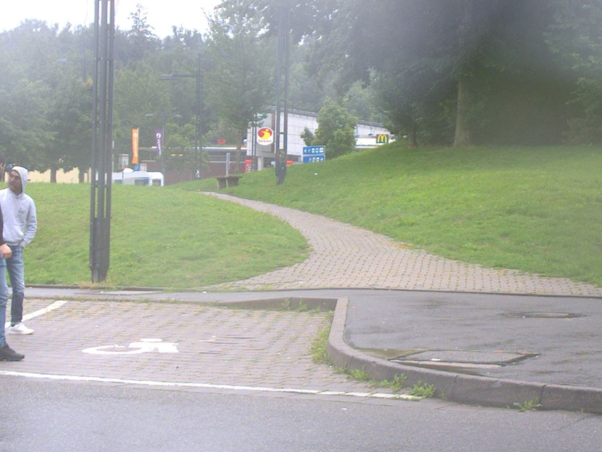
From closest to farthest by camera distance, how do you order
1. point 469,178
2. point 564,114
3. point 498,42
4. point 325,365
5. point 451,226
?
point 325,365 → point 451,226 → point 469,178 → point 498,42 → point 564,114

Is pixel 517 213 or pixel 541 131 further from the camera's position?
pixel 541 131

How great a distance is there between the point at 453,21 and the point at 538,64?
106 inches

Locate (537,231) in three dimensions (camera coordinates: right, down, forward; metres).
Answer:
(3.78, 0.07, 27.72)

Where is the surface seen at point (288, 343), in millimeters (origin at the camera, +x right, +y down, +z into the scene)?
(-121, 1087, 16129)

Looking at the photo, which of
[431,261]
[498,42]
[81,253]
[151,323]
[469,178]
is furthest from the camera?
[498,42]

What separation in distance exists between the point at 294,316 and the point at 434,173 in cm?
2143

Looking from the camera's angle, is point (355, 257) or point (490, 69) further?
point (490, 69)

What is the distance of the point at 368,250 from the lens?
1029 inches

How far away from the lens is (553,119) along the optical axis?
50.0m

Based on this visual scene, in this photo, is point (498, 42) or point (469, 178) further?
point (498, 42)

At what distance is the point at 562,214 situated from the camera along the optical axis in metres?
29.0

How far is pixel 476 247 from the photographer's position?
26.2 metres

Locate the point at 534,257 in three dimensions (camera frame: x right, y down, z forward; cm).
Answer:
(321, 43, 2384)

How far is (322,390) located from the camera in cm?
1276

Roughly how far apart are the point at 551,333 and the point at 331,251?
1063 centimetres

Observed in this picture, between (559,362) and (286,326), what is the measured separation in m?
5.04

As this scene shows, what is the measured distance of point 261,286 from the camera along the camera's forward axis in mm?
22068

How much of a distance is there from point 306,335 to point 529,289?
13.2ft

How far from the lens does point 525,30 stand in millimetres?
46255

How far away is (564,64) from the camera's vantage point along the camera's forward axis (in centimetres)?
4883

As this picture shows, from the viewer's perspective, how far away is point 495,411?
11638 mm

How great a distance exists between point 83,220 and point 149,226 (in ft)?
4.70
